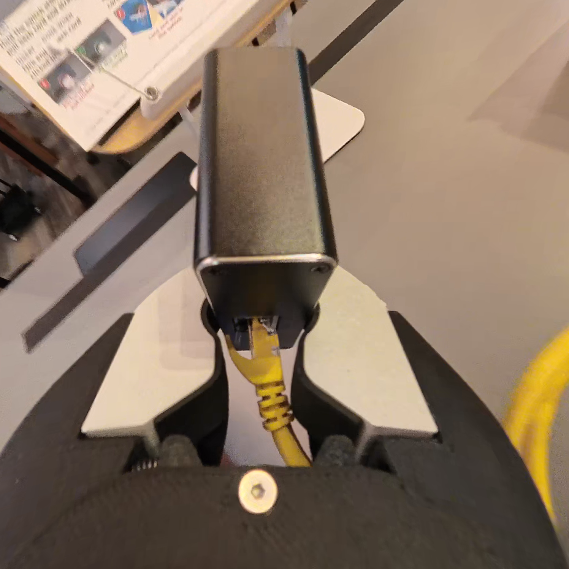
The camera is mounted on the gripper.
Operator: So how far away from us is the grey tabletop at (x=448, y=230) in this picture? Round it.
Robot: roughly 30cm
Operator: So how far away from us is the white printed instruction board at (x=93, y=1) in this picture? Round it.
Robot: roughly 24cm
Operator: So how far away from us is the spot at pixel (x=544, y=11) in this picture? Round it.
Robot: roughly 37cm
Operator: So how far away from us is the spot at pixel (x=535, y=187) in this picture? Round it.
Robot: roughly 29cm
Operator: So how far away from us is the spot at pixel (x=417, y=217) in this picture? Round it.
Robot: roughly 32cm
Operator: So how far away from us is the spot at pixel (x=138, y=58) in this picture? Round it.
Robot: roughly 25cm
